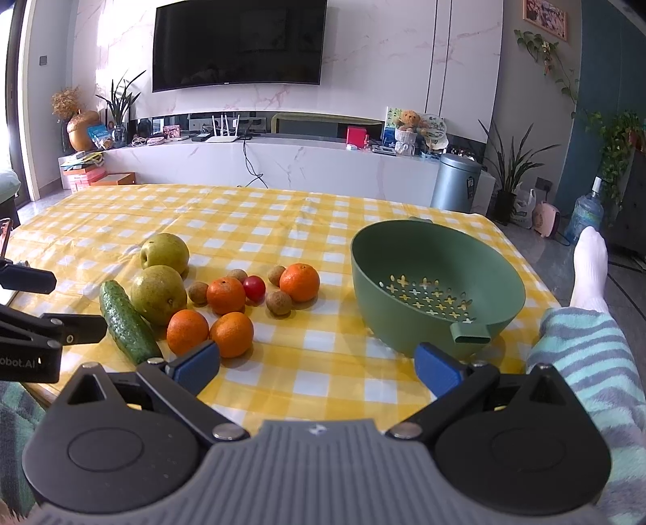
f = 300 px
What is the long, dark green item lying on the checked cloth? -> A cucumber
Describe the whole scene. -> A table with a yellow and white checked cloth holds a group of fruit and vegetables next to a green colander, with gripper parts in the foreground. Behind it is a living room with a black television on a marble-look wall, a long low cabinet holding various items, and several plants. A person's leg in striped fabric and a white sock is visible on the right.
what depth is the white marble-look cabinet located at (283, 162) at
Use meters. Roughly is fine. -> 1.7
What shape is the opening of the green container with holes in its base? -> Round
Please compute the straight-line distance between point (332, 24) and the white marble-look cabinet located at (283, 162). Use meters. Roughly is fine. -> 1.0
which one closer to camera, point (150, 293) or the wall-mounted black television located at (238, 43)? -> point (150, 293)
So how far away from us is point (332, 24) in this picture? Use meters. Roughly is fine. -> 1.4
